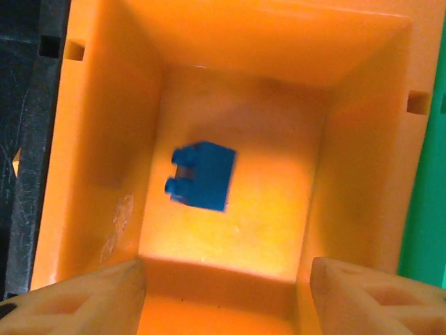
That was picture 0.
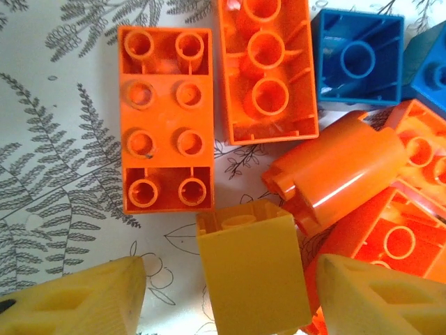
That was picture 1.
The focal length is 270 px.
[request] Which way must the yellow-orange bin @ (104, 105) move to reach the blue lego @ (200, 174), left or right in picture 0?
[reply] right
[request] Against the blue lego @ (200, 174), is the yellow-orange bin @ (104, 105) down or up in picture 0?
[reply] up
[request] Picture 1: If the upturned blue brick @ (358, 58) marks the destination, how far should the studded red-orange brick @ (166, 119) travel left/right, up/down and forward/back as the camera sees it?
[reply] right by 7.1 centimeters, then up by 2.5 centimeters, then forward by 1.0 centimeters
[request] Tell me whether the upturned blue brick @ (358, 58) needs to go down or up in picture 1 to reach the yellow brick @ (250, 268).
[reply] down
